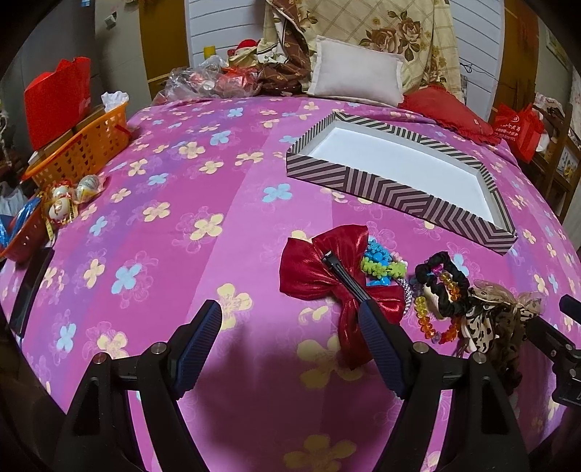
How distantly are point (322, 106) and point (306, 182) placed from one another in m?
0.37

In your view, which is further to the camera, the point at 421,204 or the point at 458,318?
the point at 421,204

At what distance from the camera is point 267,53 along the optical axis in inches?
28.20

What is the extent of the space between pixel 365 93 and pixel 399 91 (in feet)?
0.57

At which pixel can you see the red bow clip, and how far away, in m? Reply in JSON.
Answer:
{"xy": [320, 272], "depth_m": 0.159}

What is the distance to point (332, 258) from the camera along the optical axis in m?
0.15

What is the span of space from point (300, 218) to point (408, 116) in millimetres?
518

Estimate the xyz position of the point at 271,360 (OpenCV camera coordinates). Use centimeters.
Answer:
(-1.4, 8.3, 14.3)

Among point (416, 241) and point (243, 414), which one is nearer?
point (243, 414)

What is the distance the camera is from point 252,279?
18.8 cm

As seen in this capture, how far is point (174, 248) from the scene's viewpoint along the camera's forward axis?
0.685 feet

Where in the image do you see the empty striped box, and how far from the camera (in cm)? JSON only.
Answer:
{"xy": [381, 182], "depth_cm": 22.8}

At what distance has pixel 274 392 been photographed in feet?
0.42

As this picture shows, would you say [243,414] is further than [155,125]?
No

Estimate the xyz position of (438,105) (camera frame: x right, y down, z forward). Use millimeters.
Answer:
(533, -499, 556)

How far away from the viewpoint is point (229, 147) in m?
0.35

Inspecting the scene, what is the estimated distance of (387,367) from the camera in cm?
7.1

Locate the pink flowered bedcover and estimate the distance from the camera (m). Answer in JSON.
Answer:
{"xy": [163, 225], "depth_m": 0.232}

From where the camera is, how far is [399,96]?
2.294 feet

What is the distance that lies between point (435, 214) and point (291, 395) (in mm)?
237
